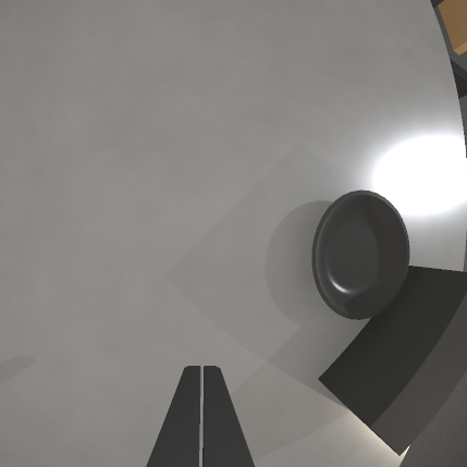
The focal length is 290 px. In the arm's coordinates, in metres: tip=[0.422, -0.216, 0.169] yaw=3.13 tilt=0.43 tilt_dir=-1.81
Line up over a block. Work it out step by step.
Block: at (412, 354)
Spot straight below the gripper: (190, 316)
Gap right in the image: about 0.127 m
Gap up in the image: about -0.018 m
Image right, in the arm's axes = (cos(yaw), sin(yaw)) = (cos(3.13), sin(3.13)) = (-1.000, 0.012)
Image up, in the arm's axes = (-sin(yaw), cos(yaw)) = (-0.012, -1.000)
Move = gap right * image right + gap up * image up = 0.127 * (-1.000, 0.012) + (-0.018) * (-0.012, -1.000) = (-0.127, 0.020) m
Goal = tip + move = (0.422, -0.216) + (-0.127, 0.020) = (0.295, -0.196) m
Distance to move = sqrt((-0.127)^2 + 0.020^2) = 0.129 m
Lined up already (within 0.02 m)? 0.129 >= 0.02, so no
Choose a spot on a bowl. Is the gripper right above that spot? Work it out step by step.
Bowl: at (360, 255)
Spot straight below the gripper: (190, 316)
Gap right in the image: about 0.119 m
Gap up in the image: about 0.038 m
Image right, in the arm's axes = (cos(yaw), sin(yaw)) = (cos(3.13), sin(3.13)) = (-1.000, 0.012)
Image up, in the arm's axes = (-sin(yaw), cos(yaw)) = (-0.012, -1.000)
Move = gap right * image right + gap up * image up = 0.119 * (-1.000, 0.012) + 0.038 * (-0.012, -1.000) = (-0.119, -0.037) m
Goal = tip + move = (0.422, -0.216) + (-0.119, -0.037) = (0.303, -0.253) m
Distance to move = sqrt((-0.119)^2 + (-0.037)^2) = 0.125 m
Lined up (within 0.02 m)? 0.125 >= 0.02, so no
